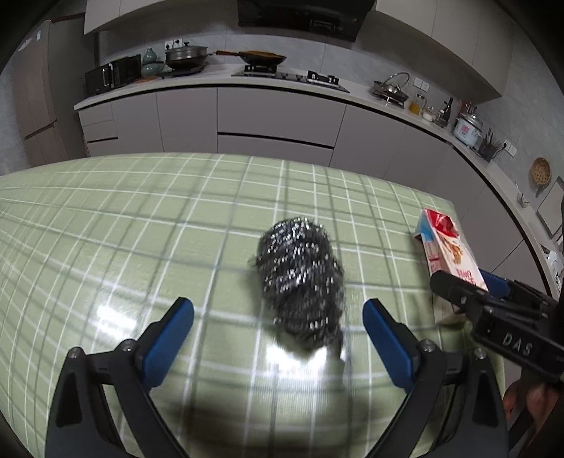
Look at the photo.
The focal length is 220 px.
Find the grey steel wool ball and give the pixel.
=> (300, 282)
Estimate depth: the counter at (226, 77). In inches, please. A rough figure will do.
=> 39 inches
